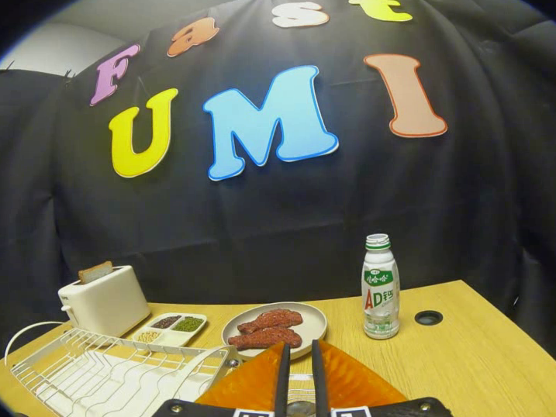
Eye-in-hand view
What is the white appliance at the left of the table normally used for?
It is normally used for toasting slices of bread.

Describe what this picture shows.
A gripper with orange fingers faces a wooden table holding a toaster with bread, a wire rack, a sectioned dish, a plate of reddish-brown food and a bottle, in front of a black backdrop with colourful letters.

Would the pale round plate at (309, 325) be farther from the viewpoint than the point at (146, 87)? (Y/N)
N.

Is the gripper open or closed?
The gripper is slightly open, with a narrow gap between its fingers.

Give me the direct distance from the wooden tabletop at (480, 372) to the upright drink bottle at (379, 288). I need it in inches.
8.5

